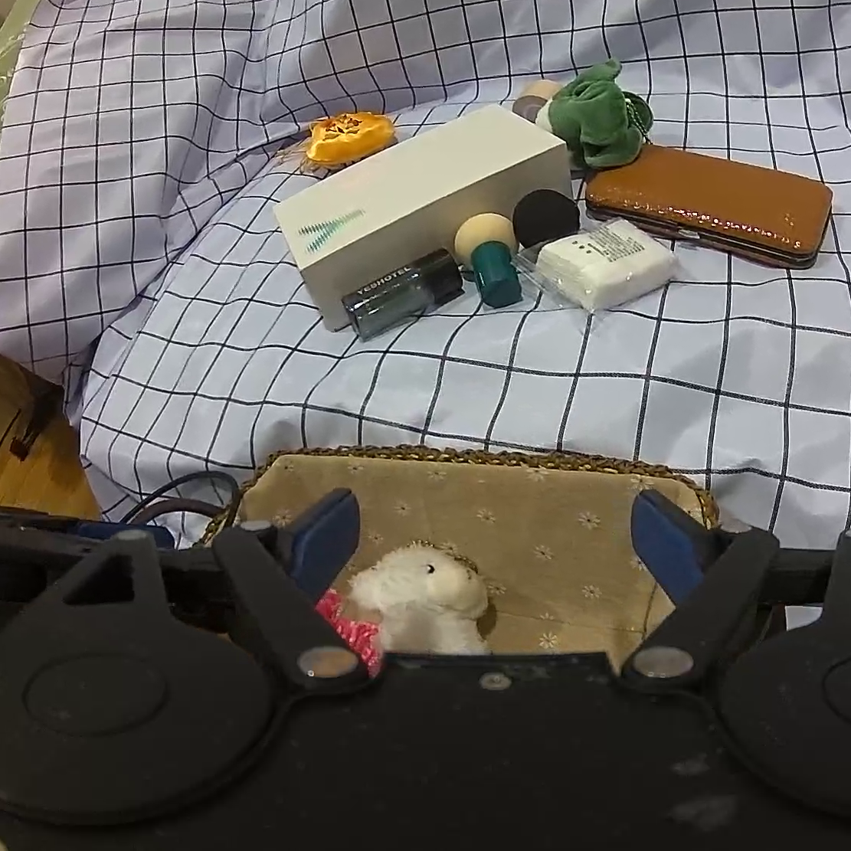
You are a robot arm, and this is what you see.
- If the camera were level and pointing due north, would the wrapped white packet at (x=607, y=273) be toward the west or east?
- east
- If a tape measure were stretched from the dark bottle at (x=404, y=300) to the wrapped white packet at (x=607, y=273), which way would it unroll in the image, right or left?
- right
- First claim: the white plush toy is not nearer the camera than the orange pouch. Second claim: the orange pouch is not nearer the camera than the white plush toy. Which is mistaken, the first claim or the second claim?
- the first claim
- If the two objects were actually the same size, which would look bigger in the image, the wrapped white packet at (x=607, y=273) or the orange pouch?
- the wrapped white packet
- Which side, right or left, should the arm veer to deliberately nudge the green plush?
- right
